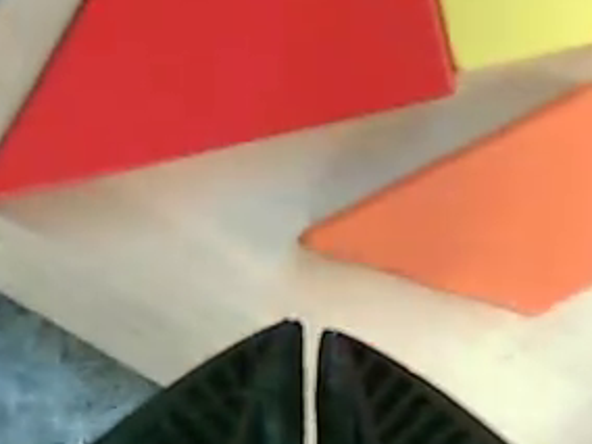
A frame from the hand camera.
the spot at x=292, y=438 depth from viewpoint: 4.5 inches
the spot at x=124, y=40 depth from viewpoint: 5.1 inches
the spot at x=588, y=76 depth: 5.2 inches
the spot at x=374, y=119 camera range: 5.3 inches
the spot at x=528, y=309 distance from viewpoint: 5.2 inches
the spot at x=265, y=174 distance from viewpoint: 5.4 inches
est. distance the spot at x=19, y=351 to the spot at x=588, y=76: 3.6 inches
